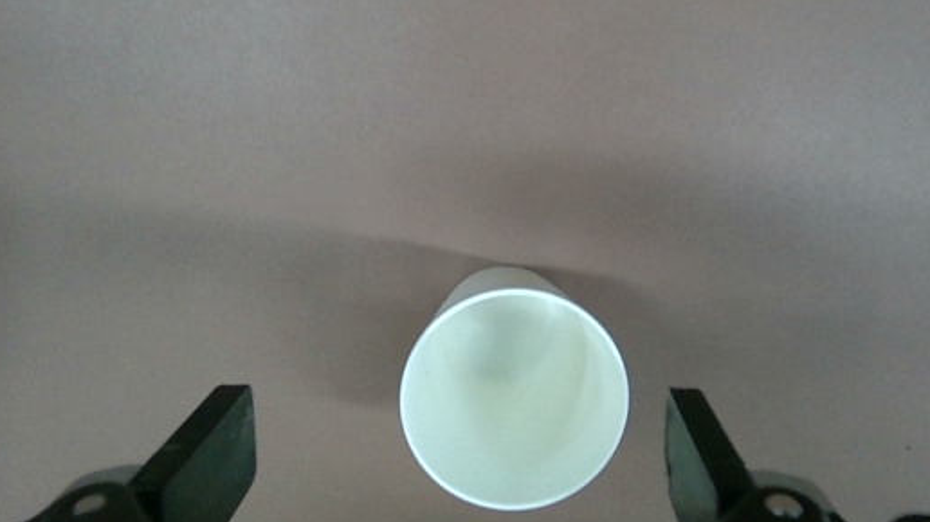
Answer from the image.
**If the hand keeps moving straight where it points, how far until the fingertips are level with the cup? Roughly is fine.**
15 centimetres

